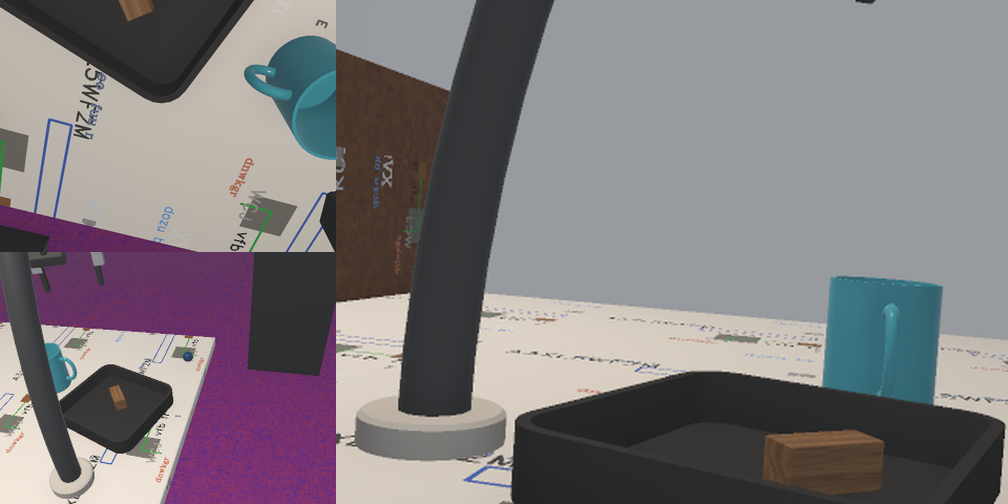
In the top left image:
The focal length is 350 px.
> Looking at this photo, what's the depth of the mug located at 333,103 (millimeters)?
Somewhere near 388mm.
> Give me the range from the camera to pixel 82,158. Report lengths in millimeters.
Around 458mm.
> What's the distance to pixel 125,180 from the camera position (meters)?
About 0.472m from the camera.
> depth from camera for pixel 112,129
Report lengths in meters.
Maybe 0.437m.
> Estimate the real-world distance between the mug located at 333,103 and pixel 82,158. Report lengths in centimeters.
Roughly 30.9cm in a straight line.
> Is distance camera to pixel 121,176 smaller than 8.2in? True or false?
False
